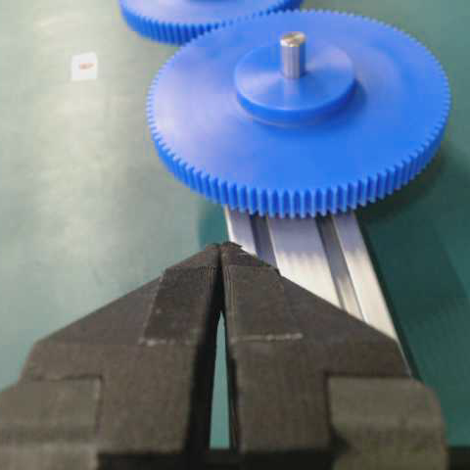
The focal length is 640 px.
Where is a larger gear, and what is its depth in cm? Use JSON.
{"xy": [327, 141], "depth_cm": 29.8}
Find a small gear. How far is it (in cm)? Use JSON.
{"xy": [174, 22], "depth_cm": 37.8}
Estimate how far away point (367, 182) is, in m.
0.28
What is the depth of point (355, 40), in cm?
34.8
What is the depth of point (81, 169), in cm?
38.1
